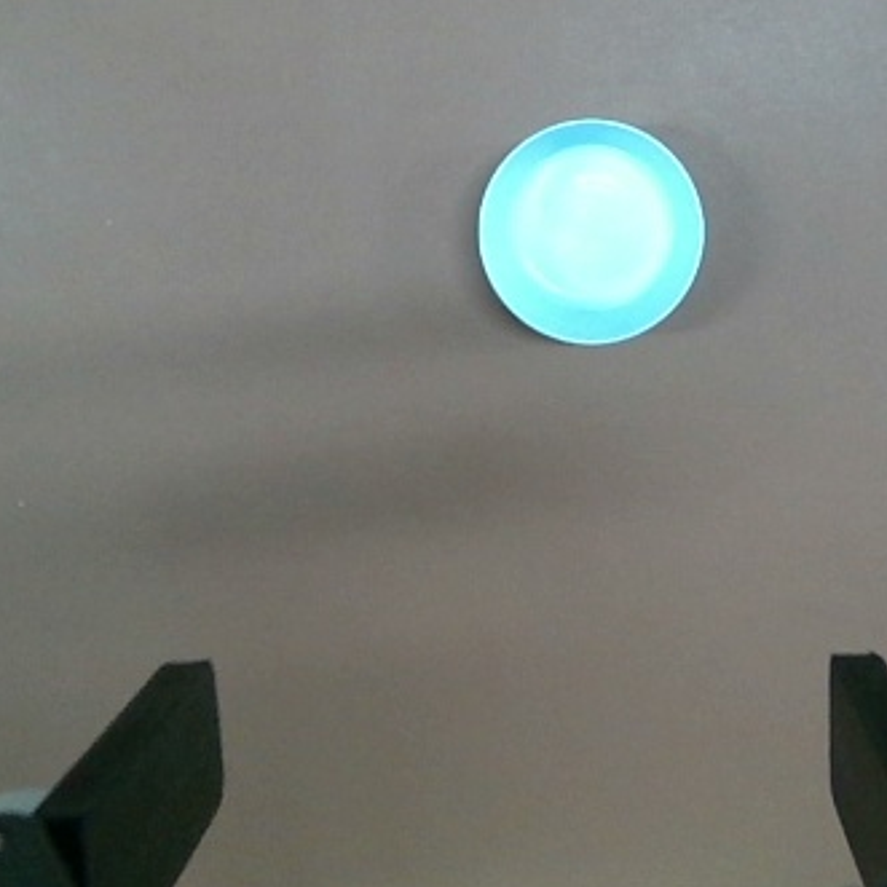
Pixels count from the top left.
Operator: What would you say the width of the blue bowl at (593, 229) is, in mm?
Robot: 126 mm
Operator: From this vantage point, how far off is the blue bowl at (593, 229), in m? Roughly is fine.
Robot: 0.59 m
